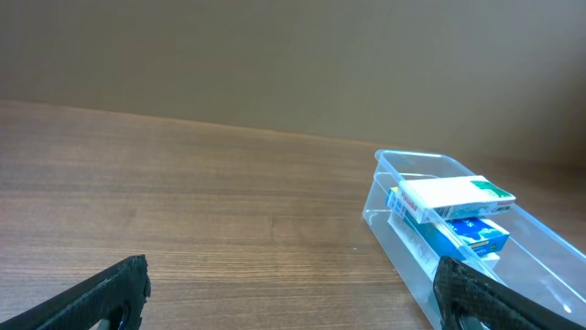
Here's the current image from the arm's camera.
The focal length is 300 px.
> What's the forward offset of the container at (540, 266) from the fingertips along the tool axis, in centimetres? Digits only.
15.7
> how much left or right till im lined up with the container at (540, 266)
(in centimetres) Digits only. Positive means right.
25.6
